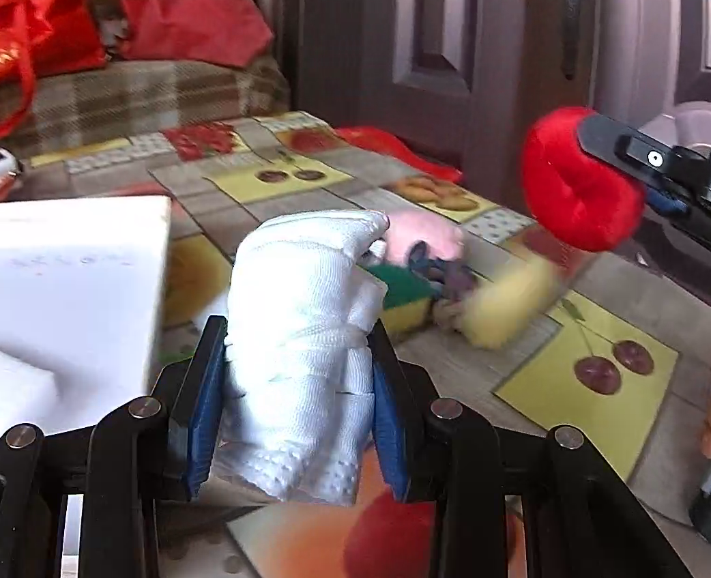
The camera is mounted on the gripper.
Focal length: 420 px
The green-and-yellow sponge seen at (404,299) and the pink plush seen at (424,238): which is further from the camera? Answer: pink plush
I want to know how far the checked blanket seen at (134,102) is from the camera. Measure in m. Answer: 0.637
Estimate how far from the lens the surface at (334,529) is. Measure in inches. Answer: 6.2
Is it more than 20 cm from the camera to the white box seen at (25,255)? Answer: yes
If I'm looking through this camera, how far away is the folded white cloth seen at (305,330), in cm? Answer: 9.3
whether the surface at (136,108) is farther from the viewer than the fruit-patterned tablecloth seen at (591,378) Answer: yes
